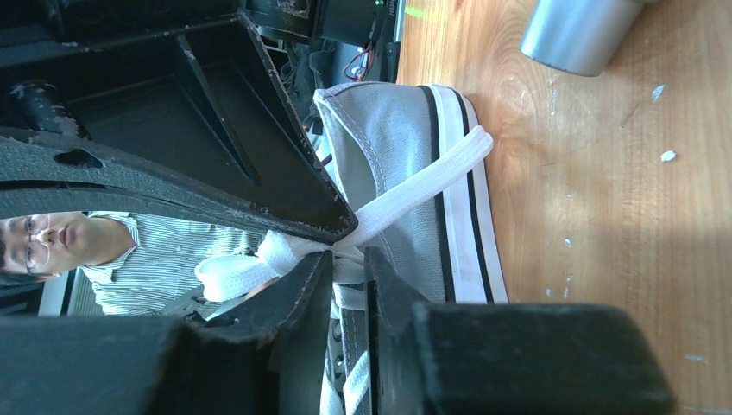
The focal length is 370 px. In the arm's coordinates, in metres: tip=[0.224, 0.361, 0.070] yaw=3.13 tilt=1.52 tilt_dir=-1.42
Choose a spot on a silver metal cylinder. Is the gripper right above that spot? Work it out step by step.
Silver metal cylinder: pixel (577, 28)
Spot straight below the gripper: (411, 258)
Error right in the image ≈ 0.093 m
Error up in the image ≈ 0.031 m
Image right, in the arm's axes = (cos(yaw), sin(yaw)) = (cos(3.13), sin(3.13)) = (-1.000, 0.012)
Image up, in the arm's axes = (-sin(yaw), cos(yaw)) = (-0.012, -1.000)
Move = error right * image right + error up * image up = 0.093 * (-1.000, 0.012) + 0.031 * (-0.012, -1.000) = (-0.093, -0.030) m
Target = tip + move = (0.224, 0.361) + (-0.093, -0.030) = (0.131, 0.331) m
Length of the move = sqrt((-0.093)^2 + (-0.030)^2) = 0.098 m
Lined up (within 0.02 m)? 0.098 >= 0.02, so no
